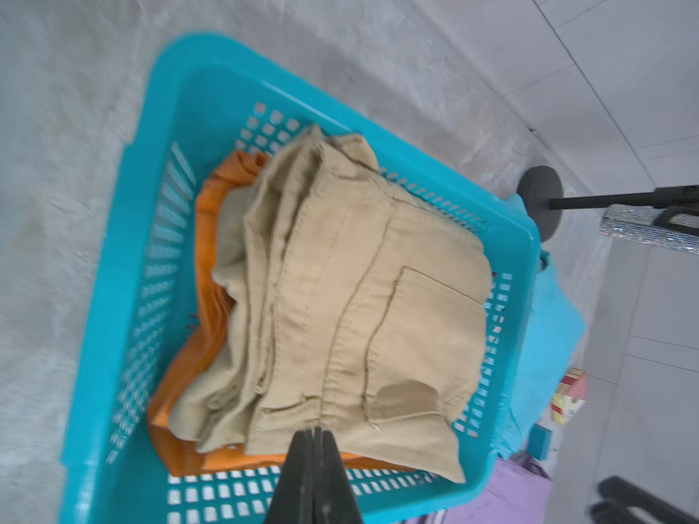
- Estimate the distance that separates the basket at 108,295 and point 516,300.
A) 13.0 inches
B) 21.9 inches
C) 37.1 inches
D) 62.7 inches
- A
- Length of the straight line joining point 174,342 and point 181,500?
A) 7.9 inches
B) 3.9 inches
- B
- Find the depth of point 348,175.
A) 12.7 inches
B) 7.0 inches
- B
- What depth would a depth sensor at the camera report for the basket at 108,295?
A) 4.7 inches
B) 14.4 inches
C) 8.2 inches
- A
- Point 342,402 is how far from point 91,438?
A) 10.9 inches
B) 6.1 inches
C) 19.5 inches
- B
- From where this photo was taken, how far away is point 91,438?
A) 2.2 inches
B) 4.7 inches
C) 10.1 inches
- B
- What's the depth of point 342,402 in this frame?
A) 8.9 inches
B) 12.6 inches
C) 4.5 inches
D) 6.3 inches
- A
